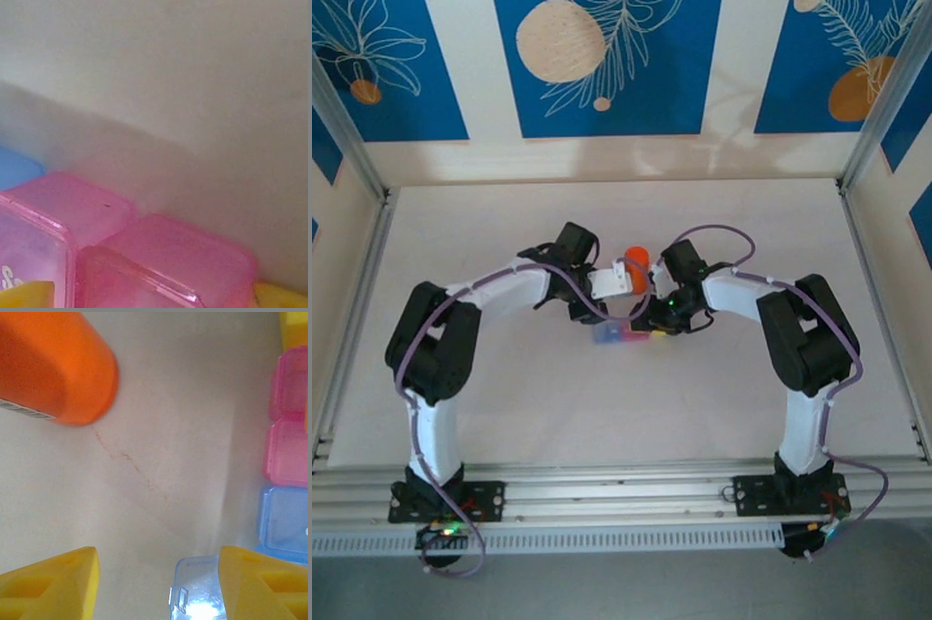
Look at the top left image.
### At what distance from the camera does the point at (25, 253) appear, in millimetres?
Looks like 93 millimetres.

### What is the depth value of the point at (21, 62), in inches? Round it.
Roughly 4 inches from the viewpoint.

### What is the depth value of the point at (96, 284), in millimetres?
Roughly 83 millimetres from the viewpoint.

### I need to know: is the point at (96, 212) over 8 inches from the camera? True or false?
False.

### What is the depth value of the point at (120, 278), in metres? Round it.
About 0.08 metres from the camera.

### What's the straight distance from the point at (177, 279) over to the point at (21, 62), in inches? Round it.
Somewhere around 3 inches.

